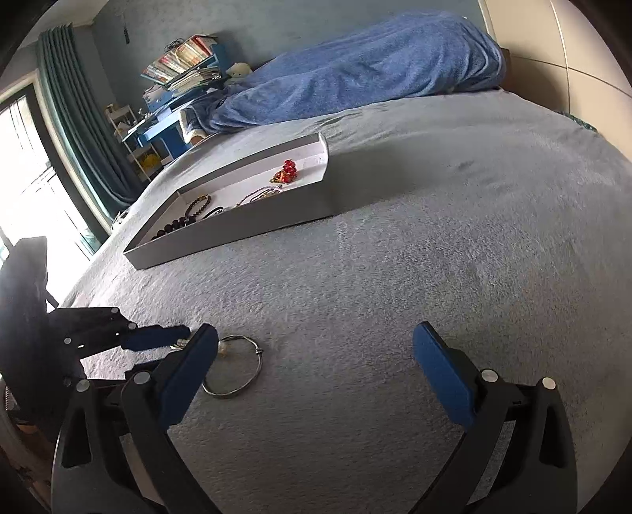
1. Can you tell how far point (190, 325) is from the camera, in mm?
179
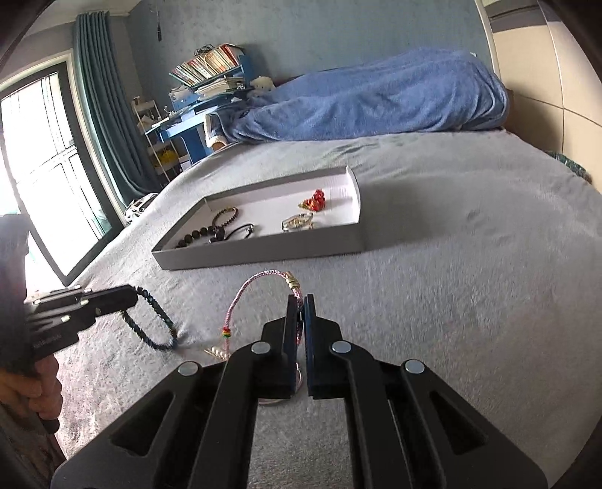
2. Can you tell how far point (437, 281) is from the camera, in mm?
182
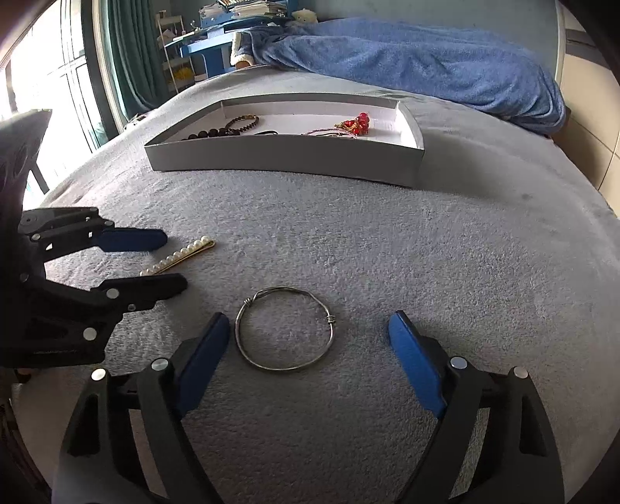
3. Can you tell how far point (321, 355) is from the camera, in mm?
101
